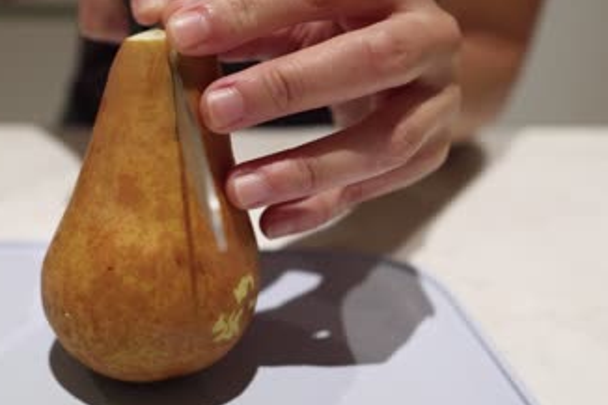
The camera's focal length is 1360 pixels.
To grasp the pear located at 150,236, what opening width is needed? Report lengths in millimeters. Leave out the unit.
63

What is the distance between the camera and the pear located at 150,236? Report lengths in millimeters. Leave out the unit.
432

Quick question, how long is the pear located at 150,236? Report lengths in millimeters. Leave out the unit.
112

